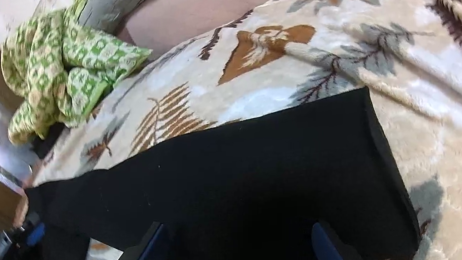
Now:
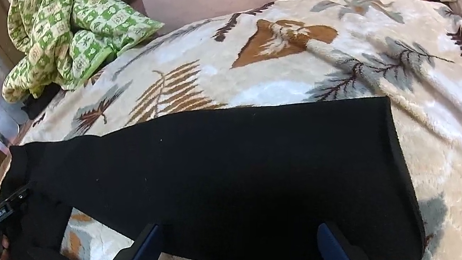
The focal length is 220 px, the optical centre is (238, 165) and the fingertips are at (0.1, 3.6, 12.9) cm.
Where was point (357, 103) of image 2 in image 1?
[337, 99]
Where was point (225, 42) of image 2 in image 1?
[210, 59]
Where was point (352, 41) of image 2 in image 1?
[329, 35]
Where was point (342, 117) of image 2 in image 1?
[324, 116]
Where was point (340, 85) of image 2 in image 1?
[321, 83]
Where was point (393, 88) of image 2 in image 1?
[373, 75]
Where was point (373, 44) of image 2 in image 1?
[350, 34]
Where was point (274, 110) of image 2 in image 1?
[260, 120]
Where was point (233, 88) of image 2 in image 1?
[220, 104]
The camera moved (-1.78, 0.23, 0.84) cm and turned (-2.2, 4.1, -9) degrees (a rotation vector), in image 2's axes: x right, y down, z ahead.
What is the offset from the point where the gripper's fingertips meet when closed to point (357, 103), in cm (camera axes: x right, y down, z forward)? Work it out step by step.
In image 1: (337, 99)
Lens distortion: too large to triangulate
Depth ≈ 13.8 cm
Right of the camera ≈ 8.6 cm
Down from the camera ≈ -4.5 cm
Offset = (right, down, depth) − fingertips = (8.6, -4.5, 13.8) − (0.1, 3.6, 12.9) = (8.5, -8.1, 0.9) cm
If I closed now, would that point be between the fingertips? no
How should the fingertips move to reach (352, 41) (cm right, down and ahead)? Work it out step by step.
In image 1: (329, 35)
Lens distortion: too large to triangulate
Depth ≈ 19.9 cm
Right of the camera ≈ 13.1 cm
Down from the camera ≈ -14.3 cm
Offset = (right, down, depth) − fingertips = (13.1, -14.3, 19.9) − (0.1, 3.6, 12.9) = (13.0, -17.9, 7.0) cm
If I closed now, would that point be between the fingertips? no
